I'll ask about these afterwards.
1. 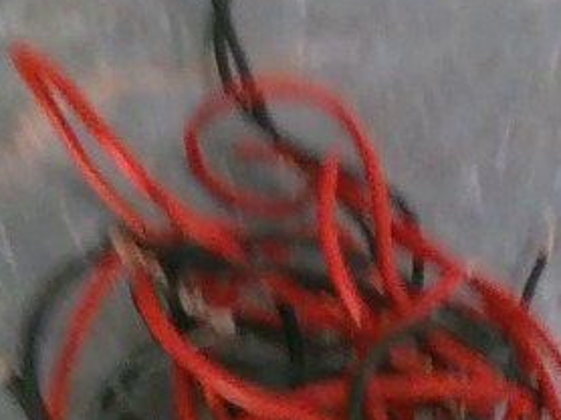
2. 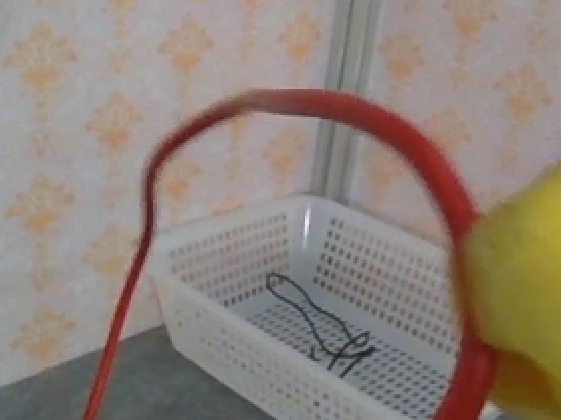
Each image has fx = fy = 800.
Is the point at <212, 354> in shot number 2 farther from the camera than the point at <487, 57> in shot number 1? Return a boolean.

true

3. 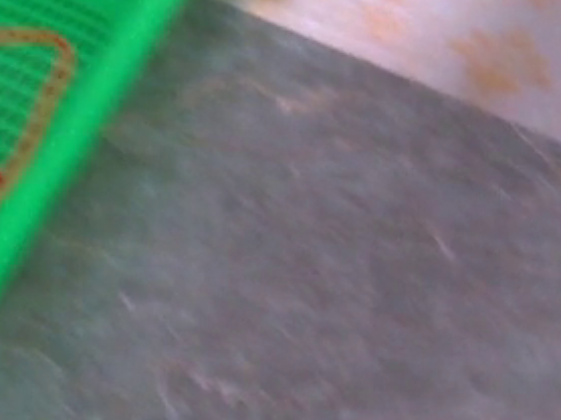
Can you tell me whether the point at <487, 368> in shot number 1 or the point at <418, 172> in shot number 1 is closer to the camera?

point at <487, 368> in shot number 1

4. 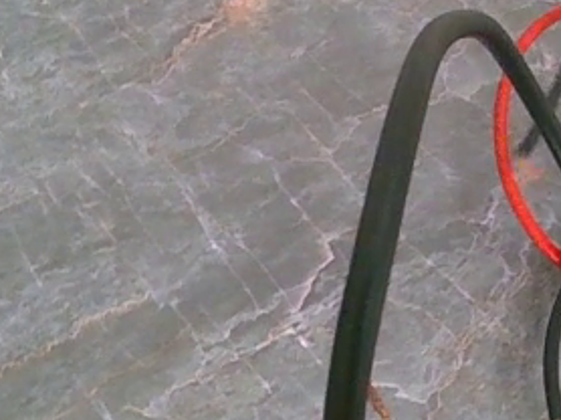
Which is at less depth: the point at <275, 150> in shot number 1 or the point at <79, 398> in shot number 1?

point at <79, 398> in shot number 1

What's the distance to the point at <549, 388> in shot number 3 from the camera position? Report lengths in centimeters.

38.2

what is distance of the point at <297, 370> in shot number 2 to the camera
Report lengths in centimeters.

61.1

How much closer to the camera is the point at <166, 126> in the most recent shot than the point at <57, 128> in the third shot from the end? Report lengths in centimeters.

46.3

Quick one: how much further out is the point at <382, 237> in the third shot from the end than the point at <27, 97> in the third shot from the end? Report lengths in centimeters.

21.6

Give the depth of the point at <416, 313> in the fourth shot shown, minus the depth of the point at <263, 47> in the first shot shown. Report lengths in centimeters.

-4.5

